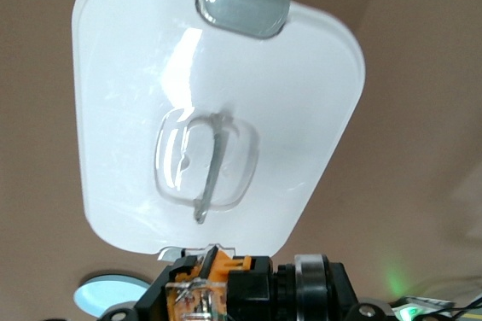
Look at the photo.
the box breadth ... 23.8 centimeters
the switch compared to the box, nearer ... the switch
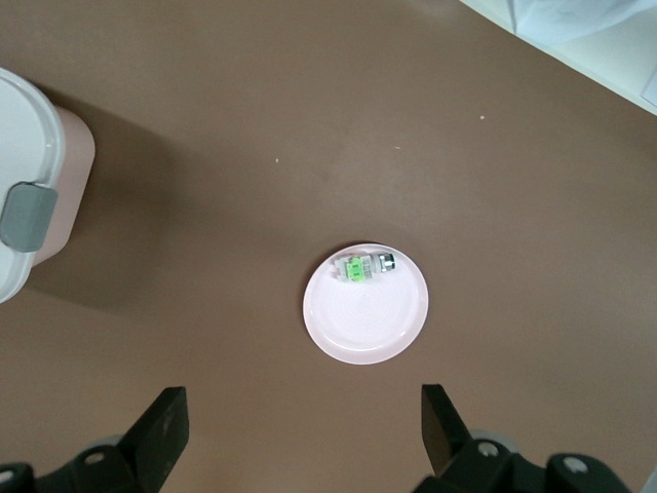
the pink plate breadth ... 18.7 centimeters
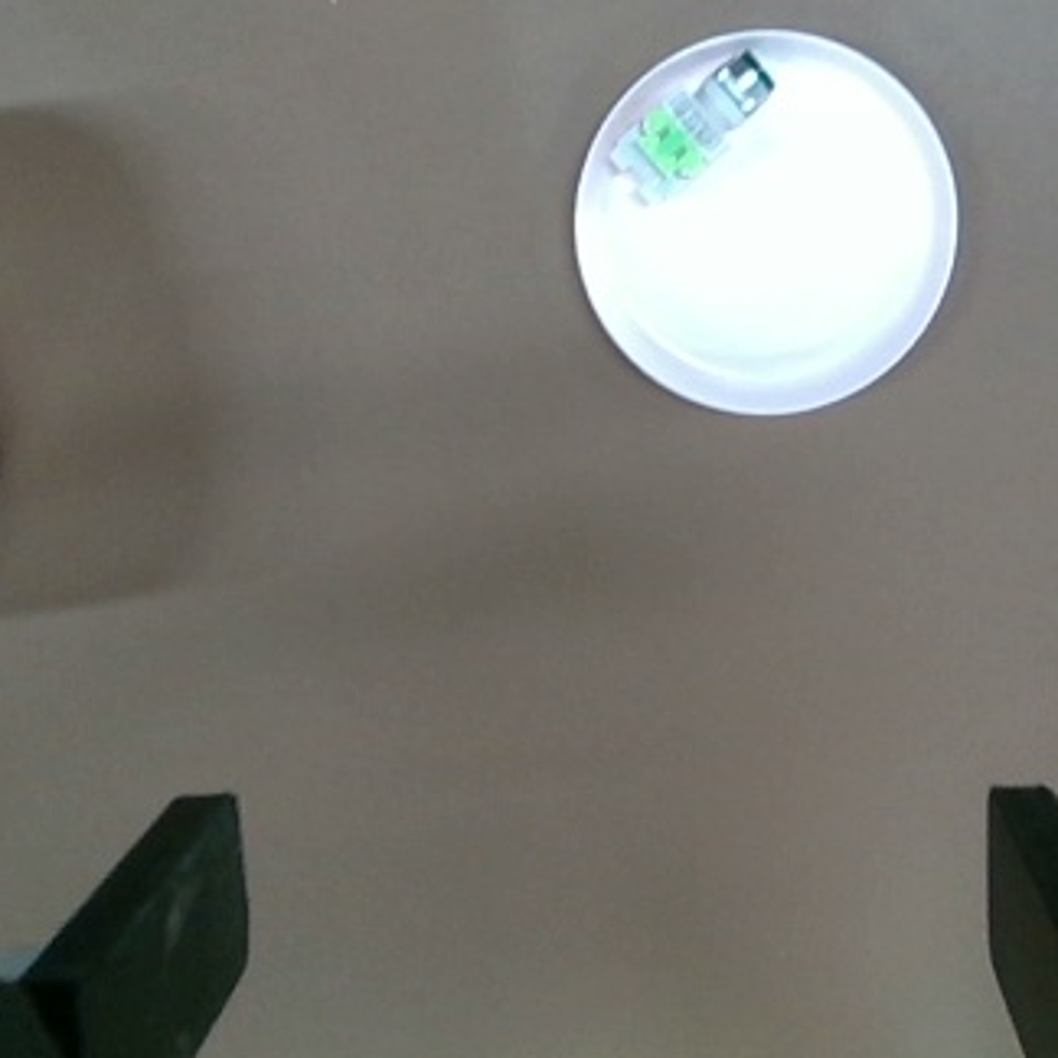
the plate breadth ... 18.5 centimeters
